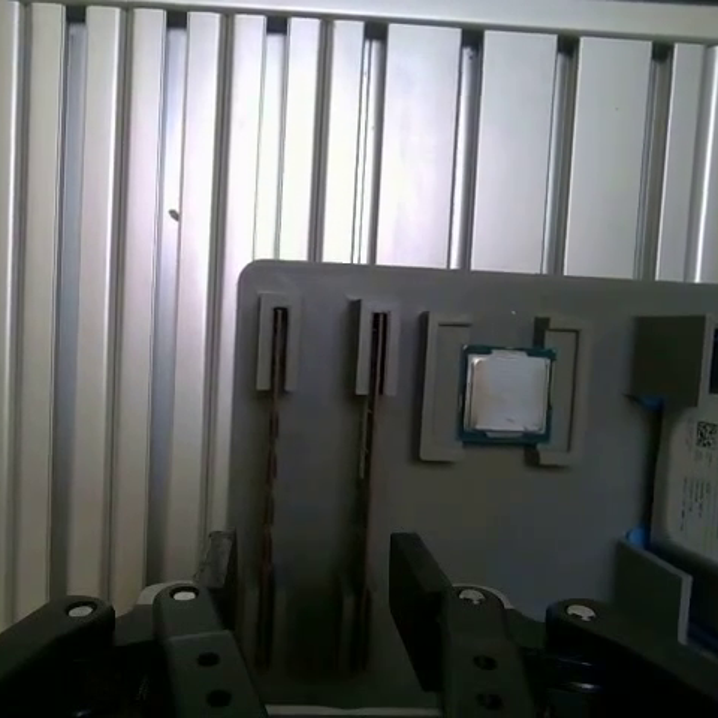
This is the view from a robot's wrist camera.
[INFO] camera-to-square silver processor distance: 9 inches
